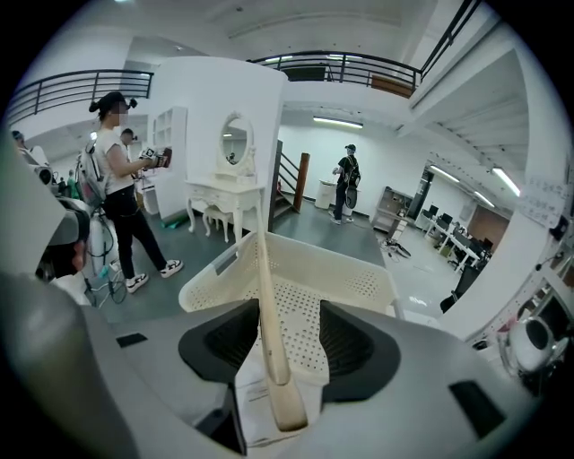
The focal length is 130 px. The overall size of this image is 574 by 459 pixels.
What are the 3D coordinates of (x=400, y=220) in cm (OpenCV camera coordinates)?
(301.4, -36.6, 299.1)

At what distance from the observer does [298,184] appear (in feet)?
9.09

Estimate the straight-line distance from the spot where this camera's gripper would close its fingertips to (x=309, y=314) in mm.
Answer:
258

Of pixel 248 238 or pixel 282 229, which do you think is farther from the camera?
pixel 282 229

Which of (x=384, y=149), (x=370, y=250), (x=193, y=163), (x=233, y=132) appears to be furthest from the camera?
(x=384, y=149)

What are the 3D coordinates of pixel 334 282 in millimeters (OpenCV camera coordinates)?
(126, 130, 337)

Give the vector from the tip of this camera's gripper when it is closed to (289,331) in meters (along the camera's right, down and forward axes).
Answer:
(0.011, 0.166, 0.160)

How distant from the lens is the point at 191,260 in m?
1.33

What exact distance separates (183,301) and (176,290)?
1.31 meters

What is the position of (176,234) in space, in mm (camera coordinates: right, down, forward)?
(-1614, 9, 1647)

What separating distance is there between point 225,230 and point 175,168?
4.858 ft

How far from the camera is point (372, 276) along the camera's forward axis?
292mm

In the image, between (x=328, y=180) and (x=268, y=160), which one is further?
(x=328, y=180)

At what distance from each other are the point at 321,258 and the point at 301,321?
160mm

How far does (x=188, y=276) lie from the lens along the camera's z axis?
116.4cm

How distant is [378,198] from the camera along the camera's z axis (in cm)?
327.9

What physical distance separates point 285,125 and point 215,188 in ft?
11.06

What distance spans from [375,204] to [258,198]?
340.2 cm

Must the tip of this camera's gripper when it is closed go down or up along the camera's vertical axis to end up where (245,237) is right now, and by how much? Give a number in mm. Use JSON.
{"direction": "up", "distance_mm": 45}

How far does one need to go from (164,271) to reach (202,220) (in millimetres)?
1159

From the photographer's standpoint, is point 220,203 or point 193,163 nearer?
point 220,203

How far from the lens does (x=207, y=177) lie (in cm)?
157.0

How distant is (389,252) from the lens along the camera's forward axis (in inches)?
106.23

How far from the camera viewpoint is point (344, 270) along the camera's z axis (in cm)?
31.3

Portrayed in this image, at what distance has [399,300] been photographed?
0.20 m

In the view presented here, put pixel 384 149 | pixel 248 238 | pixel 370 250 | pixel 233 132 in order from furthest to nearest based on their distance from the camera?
pixel 384 149
pixel 370 250
pixel 233 132
pixel 248 238

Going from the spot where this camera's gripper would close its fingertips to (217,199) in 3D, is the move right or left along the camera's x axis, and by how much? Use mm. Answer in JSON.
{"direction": "left", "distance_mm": 718}
